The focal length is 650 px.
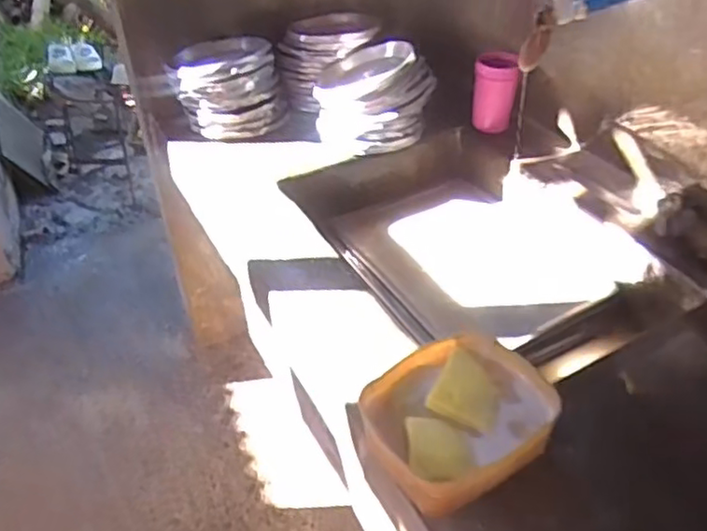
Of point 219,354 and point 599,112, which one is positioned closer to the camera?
point 599,112

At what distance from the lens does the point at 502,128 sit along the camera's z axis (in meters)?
1.32

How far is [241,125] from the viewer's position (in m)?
1.32

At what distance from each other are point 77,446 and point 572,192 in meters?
1.36

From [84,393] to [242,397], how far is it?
48.9 centimetres

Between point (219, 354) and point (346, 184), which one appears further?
point (219, 354)

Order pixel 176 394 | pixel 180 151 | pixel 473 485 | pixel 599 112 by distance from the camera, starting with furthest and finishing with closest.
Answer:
1. pixel 176 394
2. pixel 180 151
3. pixel 599 112
4. pixel 473 485

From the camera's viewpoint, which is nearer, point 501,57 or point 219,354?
point 501,57

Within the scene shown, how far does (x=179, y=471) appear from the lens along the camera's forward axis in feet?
5.26

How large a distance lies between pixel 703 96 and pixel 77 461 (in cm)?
160.2

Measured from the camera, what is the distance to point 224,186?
4.098ft

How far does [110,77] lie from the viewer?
8.781 feet

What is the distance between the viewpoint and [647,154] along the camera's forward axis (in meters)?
1.13

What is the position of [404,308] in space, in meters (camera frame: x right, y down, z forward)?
(0.085, 0.070, 1.070)

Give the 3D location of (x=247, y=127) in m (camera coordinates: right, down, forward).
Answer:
(-0.215, -0.279, 1.322)

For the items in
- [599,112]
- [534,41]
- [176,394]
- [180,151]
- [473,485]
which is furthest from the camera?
[176,394]

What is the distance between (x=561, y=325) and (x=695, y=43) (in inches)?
18.94

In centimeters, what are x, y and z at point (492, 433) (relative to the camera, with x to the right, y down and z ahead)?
(15.2, 18.3, 70.3)

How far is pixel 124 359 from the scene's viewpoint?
1.95 metres

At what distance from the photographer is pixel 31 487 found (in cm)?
160.4

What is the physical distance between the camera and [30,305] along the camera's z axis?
2.18 m

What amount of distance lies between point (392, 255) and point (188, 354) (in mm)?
934

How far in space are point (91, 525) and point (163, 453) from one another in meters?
0.22
